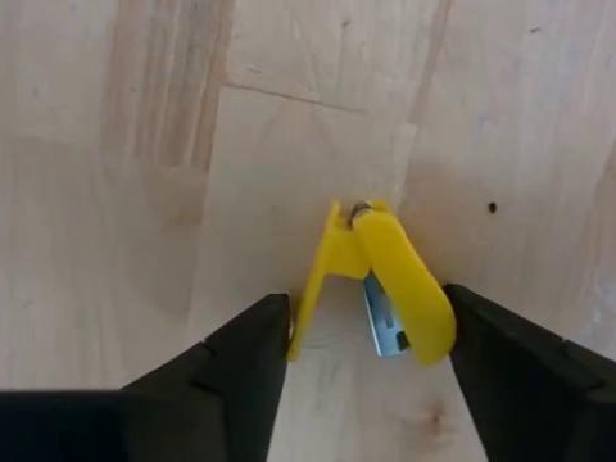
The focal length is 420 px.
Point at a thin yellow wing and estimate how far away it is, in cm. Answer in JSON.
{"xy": [303, 320], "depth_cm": 9.9}
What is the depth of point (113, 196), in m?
0.098
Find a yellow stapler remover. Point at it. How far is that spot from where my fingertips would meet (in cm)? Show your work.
Where the fingertips would meet: pixel (365, 305), depth ≈ 10.9 cm
Yellow stapler remover: pixel (376, 282), depth ≈ 9.9 cm
Ahead = object depth − fingertip depth = 9.9 − 10.9 = -1.0 cm
Right of the fingertips ≈ 0.2 cm
Down from the fingertips ≈ -0.7 cm
Total distance = √(ahead² + right² + down²) = √((-1.0)² + 0.2² + (-0.7)²) = 1.2 cm
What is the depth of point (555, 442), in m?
0.063
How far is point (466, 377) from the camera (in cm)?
9.2
